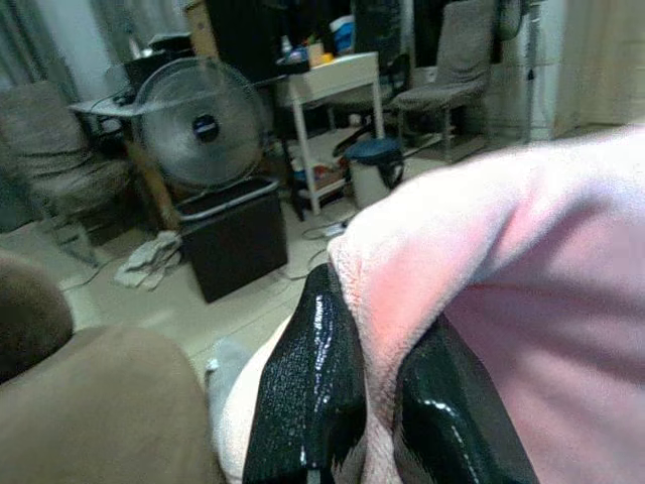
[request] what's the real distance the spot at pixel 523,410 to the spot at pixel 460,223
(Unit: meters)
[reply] My estimate is 0.055 m.
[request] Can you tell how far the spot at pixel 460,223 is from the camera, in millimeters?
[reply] It's 73 mm away.
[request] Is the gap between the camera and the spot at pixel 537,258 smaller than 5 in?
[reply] yes
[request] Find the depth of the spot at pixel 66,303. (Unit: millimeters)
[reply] It's 900 mm away.
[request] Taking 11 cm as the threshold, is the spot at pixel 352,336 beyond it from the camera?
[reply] no
